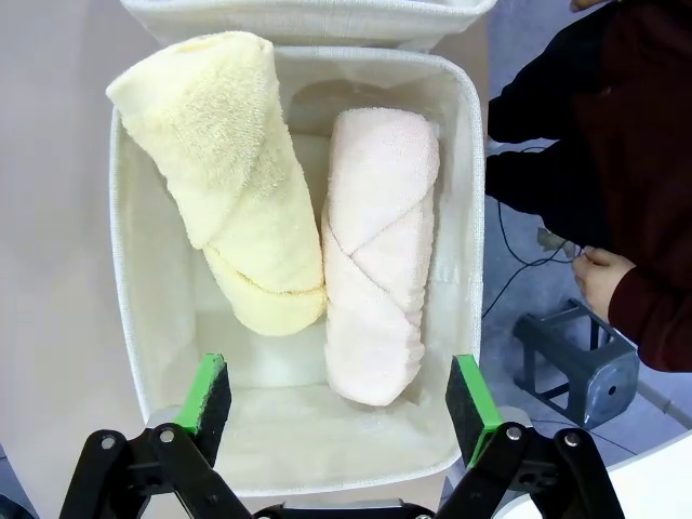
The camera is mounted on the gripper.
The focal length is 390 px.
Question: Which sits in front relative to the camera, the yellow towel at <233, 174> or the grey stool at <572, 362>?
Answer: the yellow towel

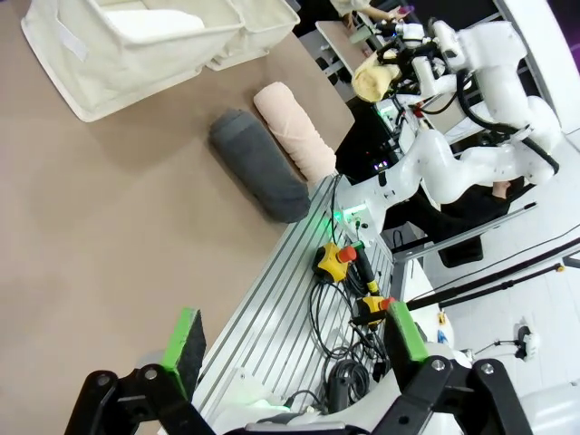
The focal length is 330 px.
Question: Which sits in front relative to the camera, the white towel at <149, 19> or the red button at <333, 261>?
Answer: the white towel

